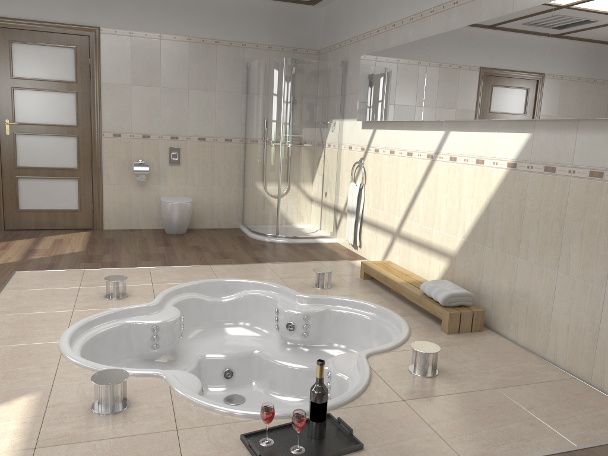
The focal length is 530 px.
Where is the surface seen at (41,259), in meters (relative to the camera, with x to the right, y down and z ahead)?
(-2.23, 0.26, 4.47)

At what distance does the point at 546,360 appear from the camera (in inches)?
114

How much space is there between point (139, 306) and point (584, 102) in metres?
2.78

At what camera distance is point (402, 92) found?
4.21 meters

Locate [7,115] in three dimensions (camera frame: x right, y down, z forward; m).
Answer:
(-3.01, -1.14, 5.35)

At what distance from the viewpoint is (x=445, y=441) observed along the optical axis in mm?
2073

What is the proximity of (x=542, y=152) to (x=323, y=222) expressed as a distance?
302cm

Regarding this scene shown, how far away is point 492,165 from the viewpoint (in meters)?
3.31

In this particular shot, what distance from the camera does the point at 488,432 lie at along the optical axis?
2.15 meters

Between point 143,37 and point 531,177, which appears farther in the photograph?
point 143,37

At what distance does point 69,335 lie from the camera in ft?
9.40

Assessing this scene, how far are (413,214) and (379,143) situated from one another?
2.91 feet

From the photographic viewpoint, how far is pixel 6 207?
18.0ft

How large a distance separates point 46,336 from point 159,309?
0.77 metres

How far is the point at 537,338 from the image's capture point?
2965 mm

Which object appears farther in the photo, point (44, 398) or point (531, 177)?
point (531, 177)

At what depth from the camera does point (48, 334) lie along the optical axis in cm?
291

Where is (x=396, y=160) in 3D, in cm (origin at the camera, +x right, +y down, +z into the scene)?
(79, -57, 449)

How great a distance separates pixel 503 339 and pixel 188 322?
2174 millimetres

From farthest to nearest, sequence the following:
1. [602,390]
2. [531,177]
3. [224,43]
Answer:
[224,43] > [531,177] > [602,390]

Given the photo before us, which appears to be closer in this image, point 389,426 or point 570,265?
point 389,426

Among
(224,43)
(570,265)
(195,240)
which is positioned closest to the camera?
(570,265)

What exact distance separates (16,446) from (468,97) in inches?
120
